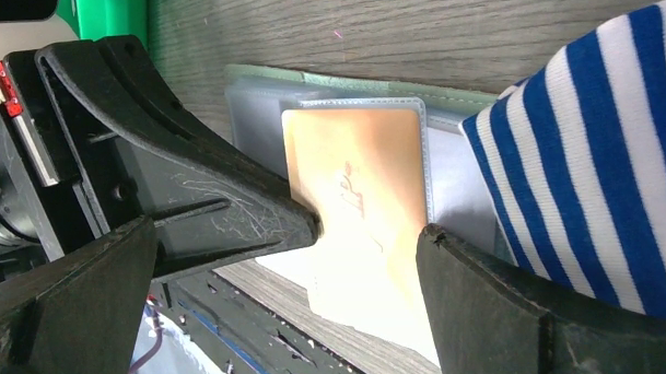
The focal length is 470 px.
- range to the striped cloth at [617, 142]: 7.7 centimeters
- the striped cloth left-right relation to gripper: right
